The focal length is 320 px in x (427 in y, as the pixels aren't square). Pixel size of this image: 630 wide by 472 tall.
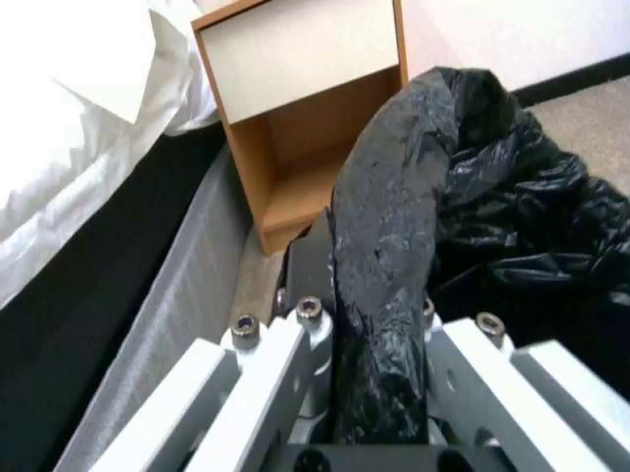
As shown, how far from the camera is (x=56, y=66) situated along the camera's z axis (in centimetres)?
35.9

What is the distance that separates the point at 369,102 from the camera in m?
0.98

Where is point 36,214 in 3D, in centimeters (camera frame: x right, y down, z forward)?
(-27.9, -1.5, 31.9)

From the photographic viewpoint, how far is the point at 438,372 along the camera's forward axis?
0.293 ft

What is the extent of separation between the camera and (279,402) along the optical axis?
2.86 inches

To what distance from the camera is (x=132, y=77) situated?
0.40 meters

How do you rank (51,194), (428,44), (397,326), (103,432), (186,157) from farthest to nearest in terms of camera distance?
(428,44), (186,157), (103,432), (51,194), (397,326)

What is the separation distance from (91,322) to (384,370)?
0.46 metres

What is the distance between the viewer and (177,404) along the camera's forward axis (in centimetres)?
7.0

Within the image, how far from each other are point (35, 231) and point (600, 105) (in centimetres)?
119.7

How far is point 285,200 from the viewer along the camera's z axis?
2.898 feet

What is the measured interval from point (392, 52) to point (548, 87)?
612 millimetres

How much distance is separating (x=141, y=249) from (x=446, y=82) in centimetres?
53.1

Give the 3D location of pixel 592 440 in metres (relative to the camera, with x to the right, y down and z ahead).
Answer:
(0.056, 0.031, 0.064)

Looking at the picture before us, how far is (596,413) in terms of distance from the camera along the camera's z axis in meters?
0.06

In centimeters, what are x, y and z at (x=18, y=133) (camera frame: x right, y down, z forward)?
(-29.2, -7.5, 31.4)

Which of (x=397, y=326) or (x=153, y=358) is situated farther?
(x=153, y=358)

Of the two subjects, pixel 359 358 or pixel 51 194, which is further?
pixel 51 194

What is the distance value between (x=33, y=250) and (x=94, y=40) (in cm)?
19.3

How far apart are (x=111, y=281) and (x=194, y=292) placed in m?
0.15

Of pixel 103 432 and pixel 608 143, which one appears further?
pixel 608 143

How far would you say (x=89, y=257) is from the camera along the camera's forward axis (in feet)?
1.41

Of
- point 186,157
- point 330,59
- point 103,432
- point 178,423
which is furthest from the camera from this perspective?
point 186,157
